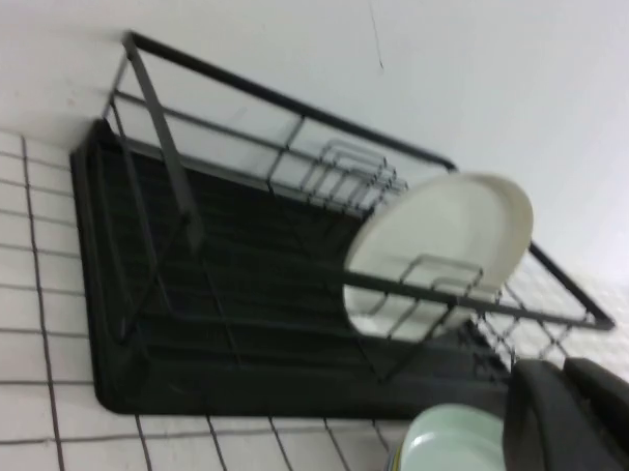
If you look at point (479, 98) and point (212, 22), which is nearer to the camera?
point (212, 22)

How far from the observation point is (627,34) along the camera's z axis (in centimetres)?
71.1

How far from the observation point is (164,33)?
511 mm

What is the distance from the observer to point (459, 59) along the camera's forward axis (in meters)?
0.651

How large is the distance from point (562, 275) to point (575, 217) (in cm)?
34.0

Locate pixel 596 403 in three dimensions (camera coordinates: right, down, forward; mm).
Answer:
(43, 25, 96)

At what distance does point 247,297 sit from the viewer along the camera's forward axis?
50.2 centimetres

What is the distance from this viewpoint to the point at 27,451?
328 mm

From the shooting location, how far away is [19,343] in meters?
0.373

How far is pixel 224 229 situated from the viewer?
0.564 metres

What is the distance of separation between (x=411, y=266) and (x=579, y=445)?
1.496ft

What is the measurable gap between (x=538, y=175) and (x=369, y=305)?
397mm

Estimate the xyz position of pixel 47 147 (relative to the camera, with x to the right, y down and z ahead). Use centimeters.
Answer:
(-22.2, -7.3, 53.1)

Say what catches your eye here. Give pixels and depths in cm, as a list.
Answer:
- plate (441, 245): 55.4 cm

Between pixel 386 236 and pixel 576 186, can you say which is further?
pixel 576 186

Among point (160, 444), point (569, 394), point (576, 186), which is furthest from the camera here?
point (576, 186)

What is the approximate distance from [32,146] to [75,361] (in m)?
0.219

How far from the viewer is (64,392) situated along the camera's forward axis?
365mm
